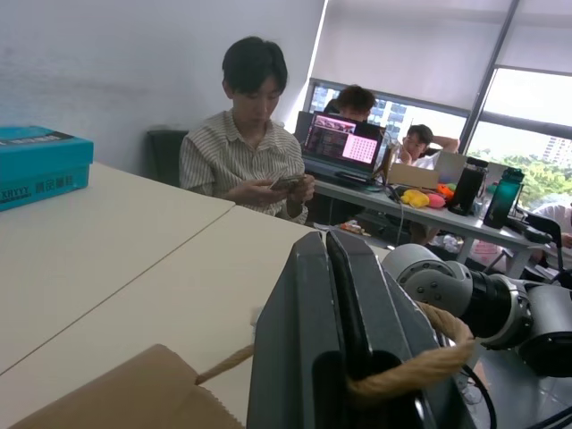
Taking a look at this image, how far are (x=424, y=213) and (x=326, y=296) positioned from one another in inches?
52.76

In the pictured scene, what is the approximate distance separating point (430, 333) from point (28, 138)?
0.823 m

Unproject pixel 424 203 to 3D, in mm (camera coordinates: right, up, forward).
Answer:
(542, 53, 1345)

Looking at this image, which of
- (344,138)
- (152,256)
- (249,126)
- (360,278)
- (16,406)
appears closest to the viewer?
(360,278)

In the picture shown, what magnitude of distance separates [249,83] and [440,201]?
856 millimetres

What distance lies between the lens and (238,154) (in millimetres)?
1201

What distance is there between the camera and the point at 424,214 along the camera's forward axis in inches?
51.28

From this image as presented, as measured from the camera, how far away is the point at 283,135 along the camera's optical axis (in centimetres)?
134.2

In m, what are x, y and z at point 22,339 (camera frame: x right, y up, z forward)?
(-0.259, -0.122, 0.345)

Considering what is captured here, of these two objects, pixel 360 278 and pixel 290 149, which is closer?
pixel 360 278

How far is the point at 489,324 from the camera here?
1.099 feet

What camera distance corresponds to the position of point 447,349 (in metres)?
0.065

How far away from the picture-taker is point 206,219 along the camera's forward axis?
71.8cm

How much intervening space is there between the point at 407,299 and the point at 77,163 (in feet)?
2.634

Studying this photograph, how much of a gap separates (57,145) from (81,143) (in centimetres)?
5.8

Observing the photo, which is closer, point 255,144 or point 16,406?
point 16,406

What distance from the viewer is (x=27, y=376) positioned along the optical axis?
306 mm

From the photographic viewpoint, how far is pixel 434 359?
6.3cm

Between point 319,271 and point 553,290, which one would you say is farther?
point 553,290

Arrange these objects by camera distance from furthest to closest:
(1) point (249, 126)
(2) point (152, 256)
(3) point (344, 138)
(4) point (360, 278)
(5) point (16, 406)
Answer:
(3) point (344, 138) → (1) point (249, 126) → (2) point (152, 256) → (5) point (16, 406) → (4) point (360, 278)

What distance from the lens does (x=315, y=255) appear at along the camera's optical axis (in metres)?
0.077

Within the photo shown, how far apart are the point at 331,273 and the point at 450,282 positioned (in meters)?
0.299

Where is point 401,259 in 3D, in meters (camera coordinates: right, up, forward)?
(0.117, -0.042, 0.346)
